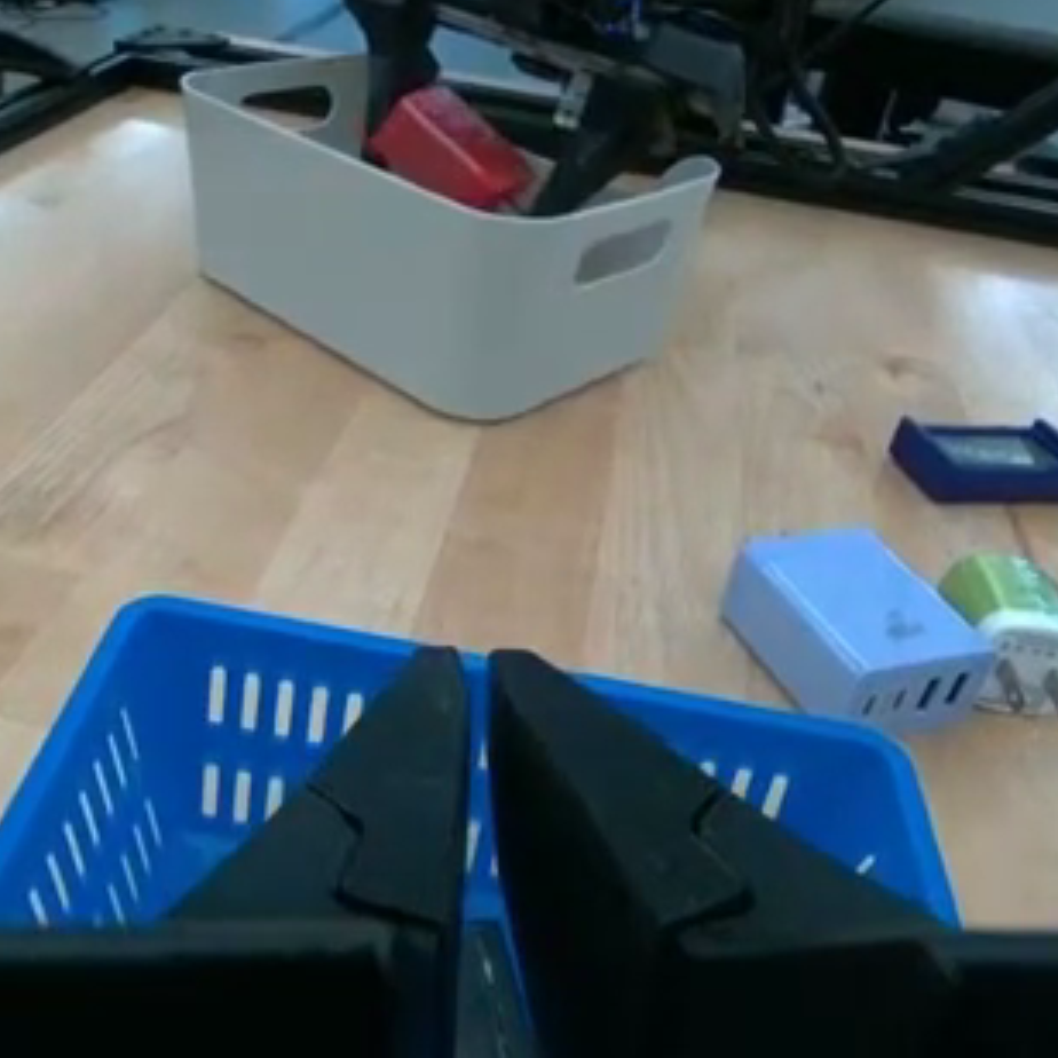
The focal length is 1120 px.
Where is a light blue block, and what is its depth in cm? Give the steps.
Location: (853, 633)
Edge pixels: (754, 540), (947, 722)
Size in pixels = √((947 - 754)² + (722 - 540)²) = 265 px
Physical size ≈ 7.0 cm
Distance = focal length · physical size / size in pixels = 1120 · 7.0 / 265 = 29.6 cm
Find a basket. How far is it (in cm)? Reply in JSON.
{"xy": [486, 307], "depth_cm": 38.3}
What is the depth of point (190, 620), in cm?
23.0
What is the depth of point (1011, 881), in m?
0.268
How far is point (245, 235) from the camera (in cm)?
46.6
